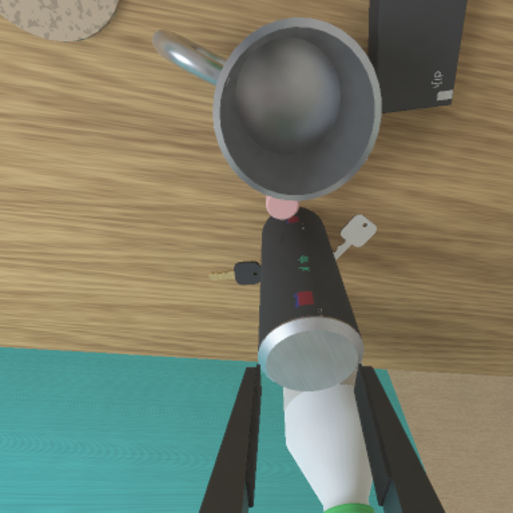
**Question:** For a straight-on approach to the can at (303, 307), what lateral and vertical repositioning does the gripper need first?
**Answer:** 0.001m left; 0.015m up

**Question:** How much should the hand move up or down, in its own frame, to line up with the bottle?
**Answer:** 0.077m down

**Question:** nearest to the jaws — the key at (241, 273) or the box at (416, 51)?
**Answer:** the key

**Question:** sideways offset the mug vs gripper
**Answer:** 0.007m left

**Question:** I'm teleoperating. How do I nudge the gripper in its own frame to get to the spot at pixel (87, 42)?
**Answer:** 0.128m left; 0.127m up; 0.141m forward

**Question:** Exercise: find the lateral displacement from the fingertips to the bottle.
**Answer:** 0.016m right

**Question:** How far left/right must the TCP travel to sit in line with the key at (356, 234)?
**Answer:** 0.051m right

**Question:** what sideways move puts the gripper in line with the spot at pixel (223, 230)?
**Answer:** 0.061m left

